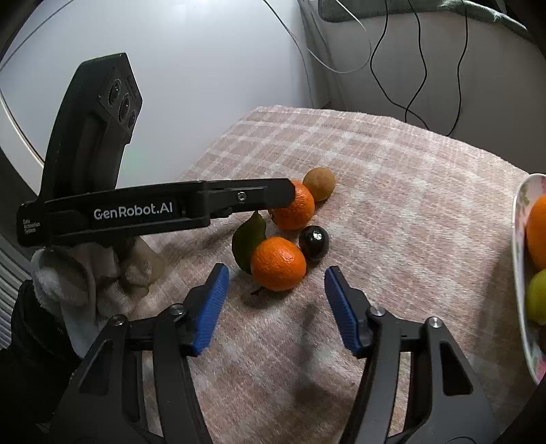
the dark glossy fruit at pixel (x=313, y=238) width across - 0.021m
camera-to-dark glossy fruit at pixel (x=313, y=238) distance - 0.139m
